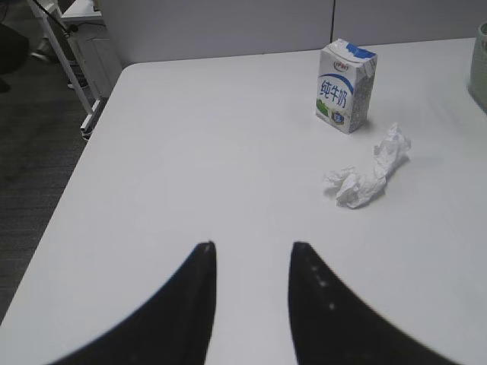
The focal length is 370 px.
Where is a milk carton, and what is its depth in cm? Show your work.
Position in the image: (347, 86)
Edge pixels: (340, 131), (349, 43)
Size in pixels = sqrt((349 - 340)^2 + (131 - 43)^2) = 88 px
Physical size: about 11.2 cm
Distance from the camera = focal length * physical size / size in pixels = 370 * 11.2 / 88 = 47.1 cm
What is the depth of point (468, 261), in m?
0.365
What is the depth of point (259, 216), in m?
0.424
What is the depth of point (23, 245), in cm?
123.7
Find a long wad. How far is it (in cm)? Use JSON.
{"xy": [369, 172], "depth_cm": 45.7}
